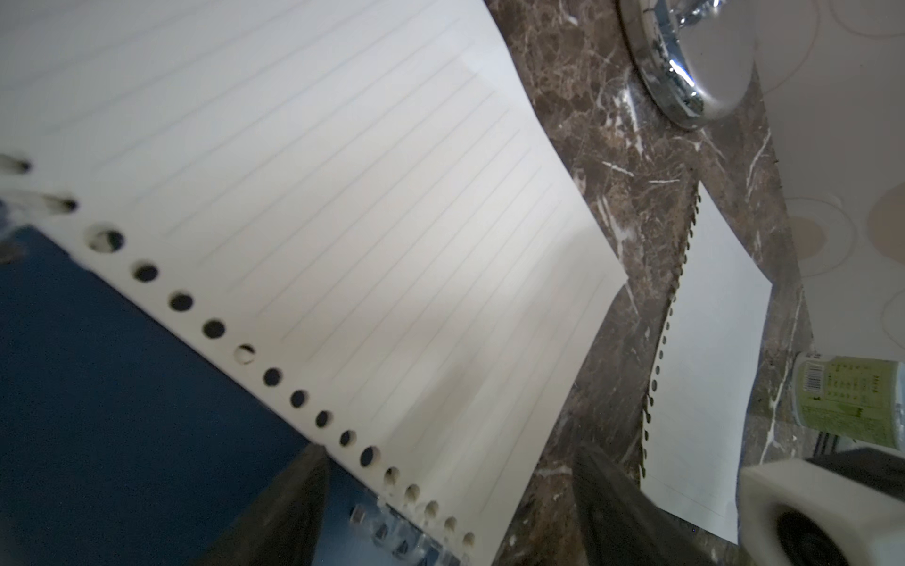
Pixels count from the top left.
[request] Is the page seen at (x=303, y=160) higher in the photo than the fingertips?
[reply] Yes.
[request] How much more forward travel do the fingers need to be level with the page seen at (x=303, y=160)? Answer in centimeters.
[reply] 4.2 cm.
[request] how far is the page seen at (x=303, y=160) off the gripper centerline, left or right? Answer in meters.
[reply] 0.046 m to the left.
